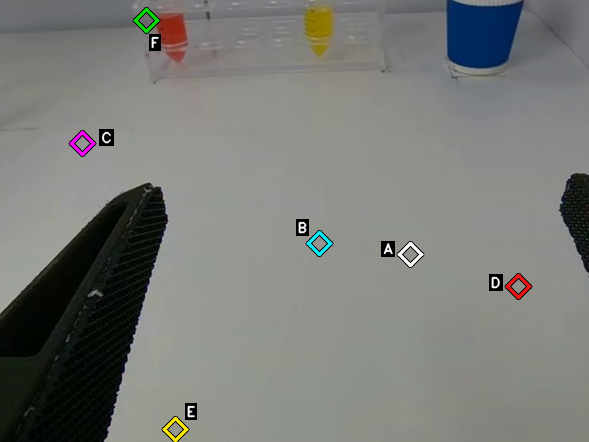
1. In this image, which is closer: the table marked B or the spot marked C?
the table marked B
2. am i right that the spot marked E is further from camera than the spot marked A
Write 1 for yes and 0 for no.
0
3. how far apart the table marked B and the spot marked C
24.0 centimeters
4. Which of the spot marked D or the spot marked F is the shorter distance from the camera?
the spot marked D
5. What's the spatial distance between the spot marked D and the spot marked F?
43.3 centimeters
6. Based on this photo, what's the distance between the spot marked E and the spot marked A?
15.9 centimeters
